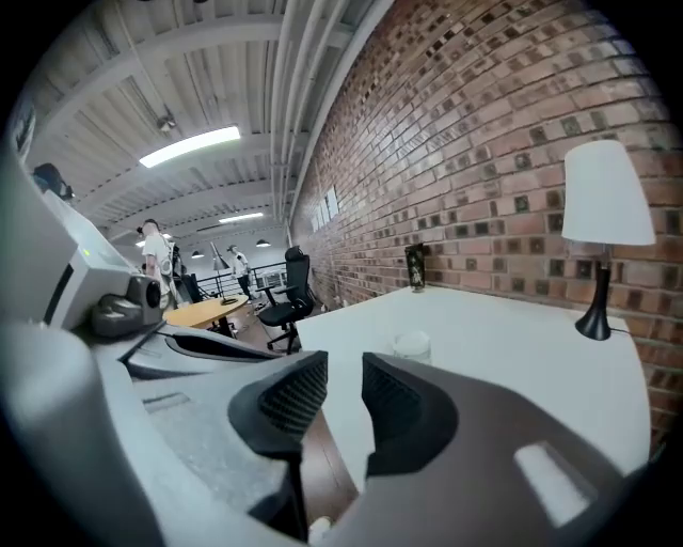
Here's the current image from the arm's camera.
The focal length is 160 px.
Query: Checking: how far is pixel <431, 235> from my camera right now, in inches? Return JSON.
Result: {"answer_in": 25.7}
Query: How much distance separates the camera from pixel <350, 200>, in inches? Return JSON.
Result: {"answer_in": 50.1}
Query: i need the depth for pixel <270, 322>
Use inches. Return JSON.
Result: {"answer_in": 59.5}
Query: If you measured from the camera, how much farther would pixel <234, 155> be than pixel <370, 200>, in inches? Return JSON.
Result: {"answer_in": 32.3}
